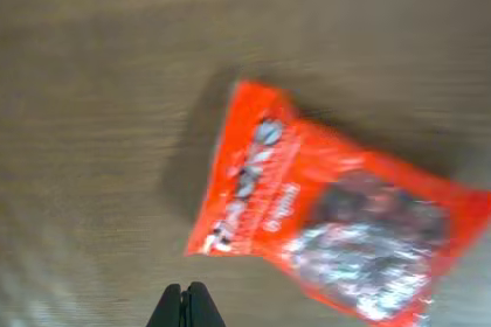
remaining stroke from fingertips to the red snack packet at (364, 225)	110 millimeters
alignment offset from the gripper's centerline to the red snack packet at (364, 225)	right by 101 millimeters; down by 52 millimeters
